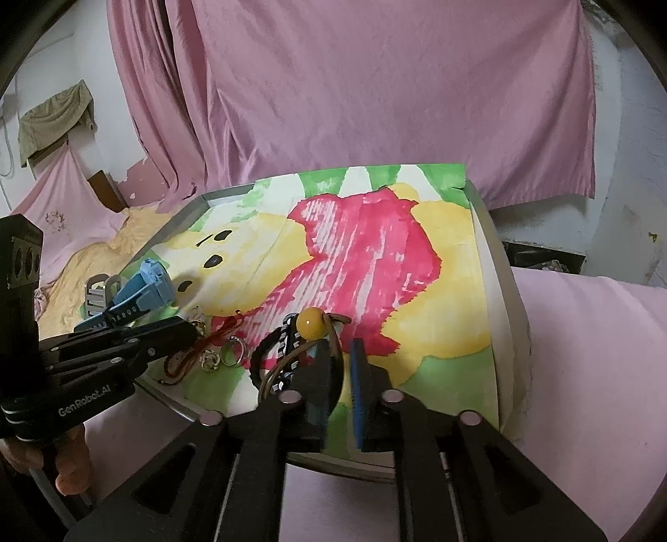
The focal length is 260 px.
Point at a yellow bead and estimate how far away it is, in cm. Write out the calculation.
Position in the image: (311, 326)
Edge pixels: (307, 307), (313, 340)
Size in the image = sqrt((313 - 307)^2 + (340 - 307)^2) = 34 px
Physical size: about 1.7 cm
Distance from the camera = focal length * physical size / size in the image = 260 * 1.7 / 34 = 13.0 cm
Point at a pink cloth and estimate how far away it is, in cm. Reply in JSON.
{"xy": [260, 89], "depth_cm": 67.4}
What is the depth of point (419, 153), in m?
0.74
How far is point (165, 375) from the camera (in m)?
0.15
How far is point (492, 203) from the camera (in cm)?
75.3
